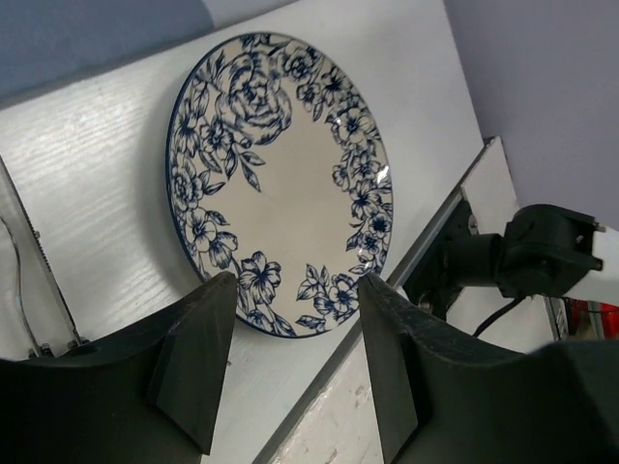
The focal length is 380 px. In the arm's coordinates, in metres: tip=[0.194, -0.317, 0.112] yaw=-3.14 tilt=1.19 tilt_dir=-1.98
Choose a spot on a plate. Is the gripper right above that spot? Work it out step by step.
Plate: at (278, 179)
Where the gripper would land: (176, 282)
Error right in the image ≈ 0.069 m
Error up in the image ≈ 0.075 m
Image right, in the arm's axes = (cos(yaw), sin(yaw)) = (cos(-3.14), sin(-3.14)) = (-1.000, -0.002)
Image up, in the arm's axes = (-sin(yaw), cos(yaw)) = (0.002, -1.000)
Move = error right × image right + error up × image up = 0.069 × (-1.000, -0.002) + 0.075 × (0.002, -1.000) = (-0.069, -0.075) m
New position = tip + move = (0.194, -0.317) + (-0.069, -0.075) = (0.125, -0.392) m
Distance to move = √((-0.069)² + (-0.075)²) = 0.102 m
Lined up (within 0.02 m)? 0.102 ≥ 0.02, so no
